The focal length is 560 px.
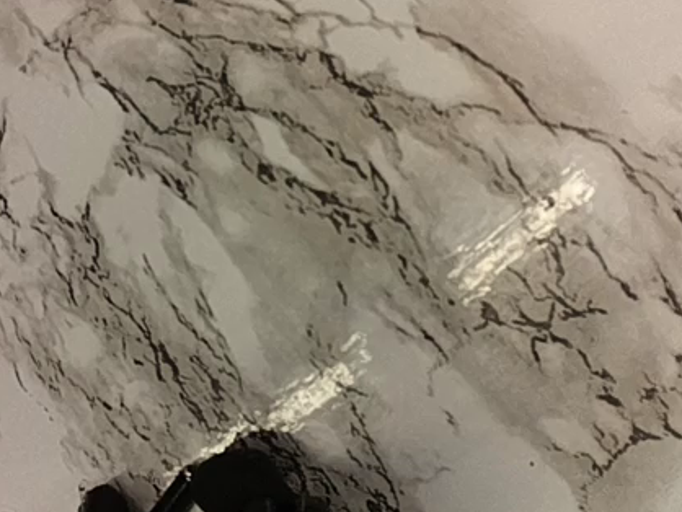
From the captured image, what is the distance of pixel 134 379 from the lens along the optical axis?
4.56 inches

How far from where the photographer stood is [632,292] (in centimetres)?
10.5

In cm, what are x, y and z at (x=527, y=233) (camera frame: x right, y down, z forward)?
(3.7, -0.4, 10.9)

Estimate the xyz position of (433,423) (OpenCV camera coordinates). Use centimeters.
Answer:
(1.9, 3.3, 10.7)

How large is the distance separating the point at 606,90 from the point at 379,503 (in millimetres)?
98

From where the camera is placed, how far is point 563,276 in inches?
4.21

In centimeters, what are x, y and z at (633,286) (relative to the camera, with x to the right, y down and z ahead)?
(6.0, 0.6, 10.5)

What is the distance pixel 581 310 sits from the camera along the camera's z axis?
10.6 centimetres

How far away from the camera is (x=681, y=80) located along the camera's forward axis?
108 mm

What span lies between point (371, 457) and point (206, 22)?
10.4cm

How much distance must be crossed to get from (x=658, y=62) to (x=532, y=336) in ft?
0.222

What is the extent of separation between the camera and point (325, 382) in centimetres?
11.1

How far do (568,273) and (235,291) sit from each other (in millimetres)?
68

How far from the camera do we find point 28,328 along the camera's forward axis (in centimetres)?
12.1

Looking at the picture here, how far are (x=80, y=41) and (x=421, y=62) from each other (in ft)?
0.285

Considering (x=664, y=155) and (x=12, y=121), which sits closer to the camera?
(x=664, y=155)

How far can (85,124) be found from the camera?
124mm

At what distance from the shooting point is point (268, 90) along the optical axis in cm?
11.9

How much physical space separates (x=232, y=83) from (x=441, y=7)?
0.165 ft
